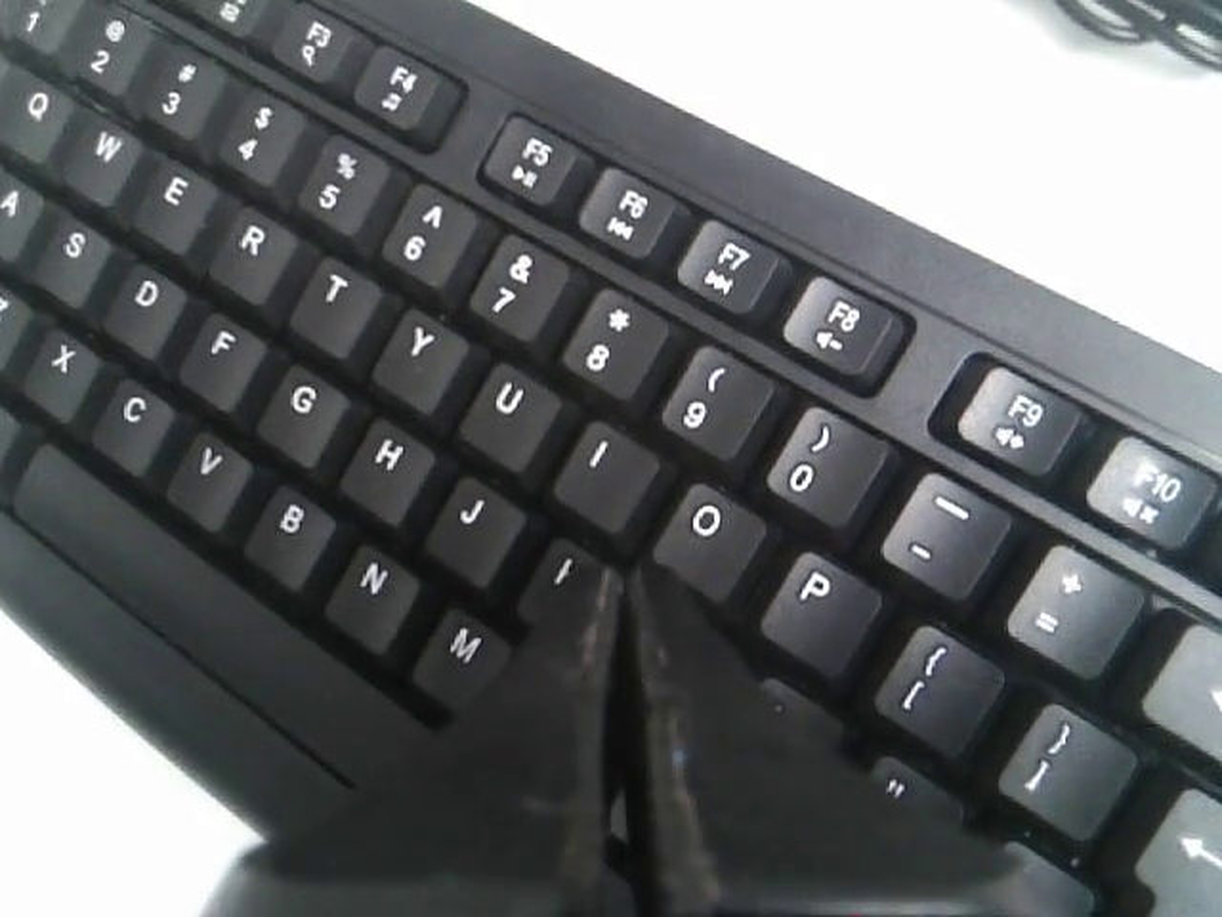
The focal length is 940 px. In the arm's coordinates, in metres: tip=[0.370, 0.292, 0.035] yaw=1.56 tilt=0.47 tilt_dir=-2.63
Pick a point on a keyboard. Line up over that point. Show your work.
Keyboard: pixel (405, 325)
Where the gripper would land: (659, 645)
Gap right in the picture ~ -0.046 m
Gap up in the picture ~ 0.052 m
Picture right, in the arm's axes = (cos(yaw), sin(yaw)) = (cos(1.56), sin(1.56)) = (0.011, 1.000)
Picture up, in the arm's axes = (-sin(yaw), cos(yaw)) = (-1.000, 0.011)
Move = gap right * picture right + gap up * picture up = -0.046 * (0.011, 1.000) + 0.052 * (-1.000, 0.011) = (-0.053, -0.045) m
Target = tip + move = (0.370, 0.292) + (-0.053, -0.045) = (0.317, 0.247) m
Distance to move = sqrt((-0.053)**2 + (-0.045)**2) = 0.070 m
Lined up before moving (within 0.02 m)? 0.070 >= 0.02, so no
